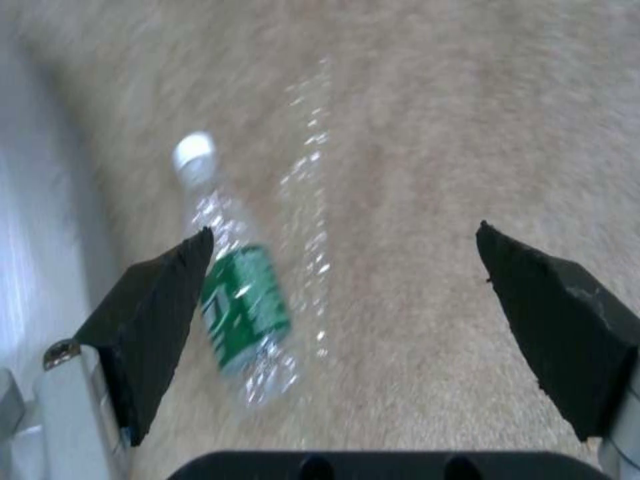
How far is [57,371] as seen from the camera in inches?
2.82

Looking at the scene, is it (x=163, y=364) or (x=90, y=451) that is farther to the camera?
(x=163, y=364)

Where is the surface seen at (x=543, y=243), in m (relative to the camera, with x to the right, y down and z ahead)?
(0.166, 0.003, 0.240)

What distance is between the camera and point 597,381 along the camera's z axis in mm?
75

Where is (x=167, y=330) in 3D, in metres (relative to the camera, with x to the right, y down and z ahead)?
(-0.046, 0.021, 0.100)

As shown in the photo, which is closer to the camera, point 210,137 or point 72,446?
point 72,446

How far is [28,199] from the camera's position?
9.41 inches

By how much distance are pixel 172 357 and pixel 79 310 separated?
0.182m

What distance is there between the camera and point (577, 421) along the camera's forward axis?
0.262 feet

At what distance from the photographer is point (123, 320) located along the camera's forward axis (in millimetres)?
84

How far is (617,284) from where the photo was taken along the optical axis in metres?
0.228

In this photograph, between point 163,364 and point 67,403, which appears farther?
point 163,364

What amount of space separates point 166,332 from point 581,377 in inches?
4.43

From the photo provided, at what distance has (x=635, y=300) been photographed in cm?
22.5

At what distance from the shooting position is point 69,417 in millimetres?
67
